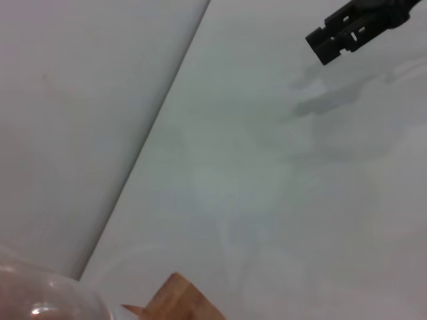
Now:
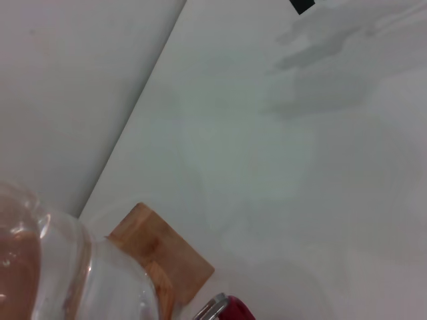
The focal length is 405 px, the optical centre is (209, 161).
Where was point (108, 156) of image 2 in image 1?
[115, 201]
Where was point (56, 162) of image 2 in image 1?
[62, 211]
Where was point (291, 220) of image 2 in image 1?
[321, 279]
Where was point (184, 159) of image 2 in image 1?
[199, 207]
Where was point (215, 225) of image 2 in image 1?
[237, 283]
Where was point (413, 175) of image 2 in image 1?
out of view
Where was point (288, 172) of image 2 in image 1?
[314, 225]
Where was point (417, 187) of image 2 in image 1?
out of view
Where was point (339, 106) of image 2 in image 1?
[363, 155]
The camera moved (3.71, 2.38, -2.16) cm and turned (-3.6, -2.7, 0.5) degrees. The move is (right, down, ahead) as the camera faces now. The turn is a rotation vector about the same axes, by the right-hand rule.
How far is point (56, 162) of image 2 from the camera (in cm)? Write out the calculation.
Match in image 1: (62, 211)
Lens distortion: small
Corrected for the turn = (62, 211) rotated by (3.6, 2.7, -0.5) degrees = (84, 186)
Disparity in x = 84 - 56 = 28 px
Pixels from centre = 84 - 209 = -125 px
Depth = (focal length * move right - pixels from centre * move ahead) / disparity = (405 * 3.71 - (-125) * (-2.16)) / 28 = (1502.55 - 270) / 28 = 1232.55 / 28 = 44.0 cm
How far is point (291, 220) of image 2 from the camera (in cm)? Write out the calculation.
Match in image 1: (321, 279)
Lens distortion: small
Corrected for the turn = (321, 279) rotated by (3.6, 2.7, -0.5) degrees = (341, 252)
Disparity in x = 341 - 291 = 50 px
Pixels from centre = 341 - 209 = 132 px
Depth = (focal length * move right - pixels from centre * move ahead) / disparity = (405 * 3.71 - 132 * (-2.16)) / 50 = (1502.55 - (-285.12)) / 50 = 1787.67 / 50 = 35.8 cm
